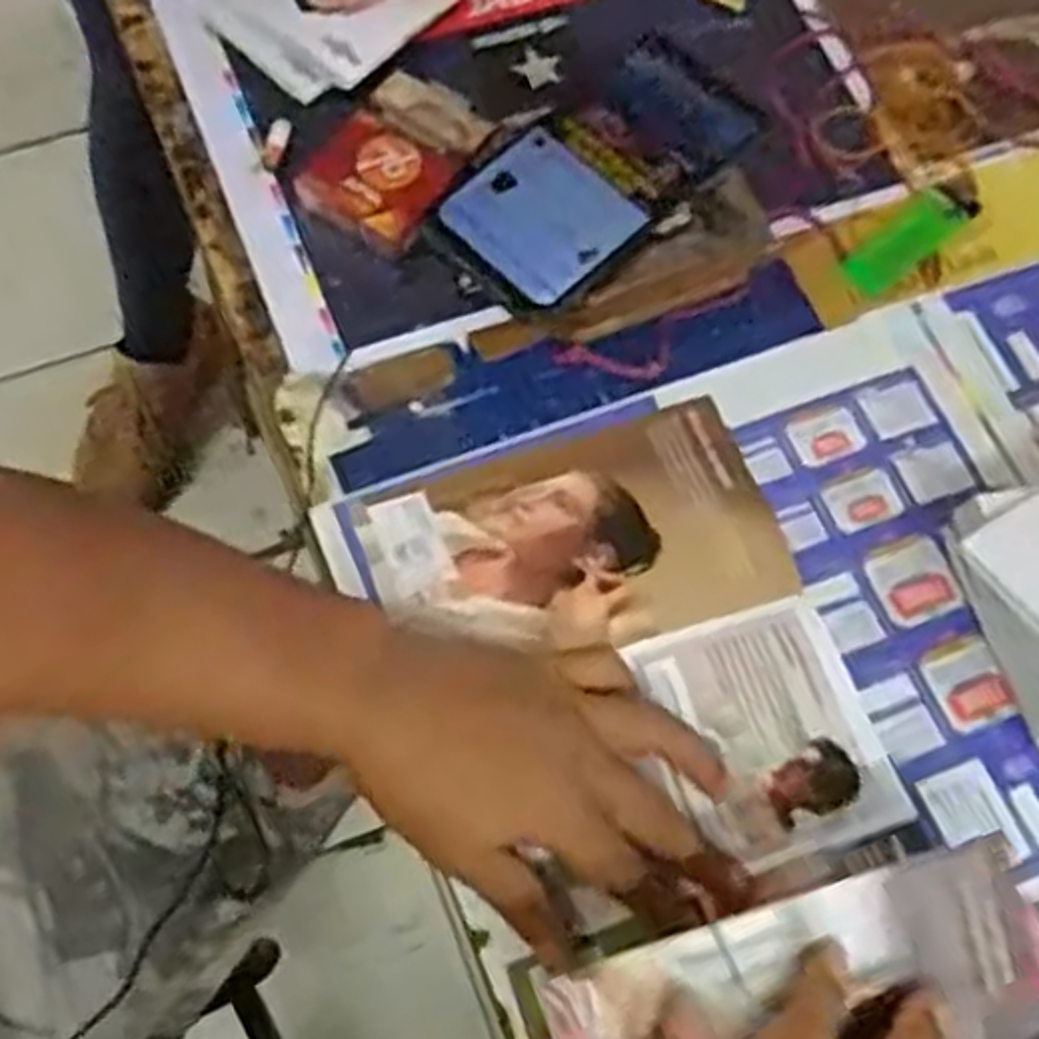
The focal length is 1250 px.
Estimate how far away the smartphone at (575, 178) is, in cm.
56.3
